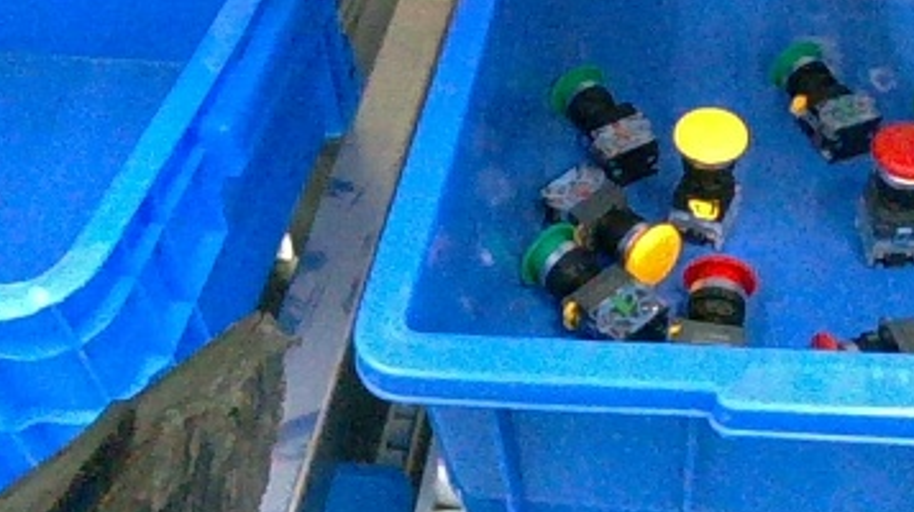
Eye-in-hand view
**How far apart sideways are the gripper tips and the switch bin near <807, 387>, and in what direction?**
Right: 5.6 centimetres

**In the eye-in-hand camera, how far vertically is the switch bin near <807, 387> from the gripper's approach line?**
Down: 15.7 centimetres

**Estimate how much forward motion is left before the fingertips come level with the switch bin near <807, 387>.**
15.6 centimetres

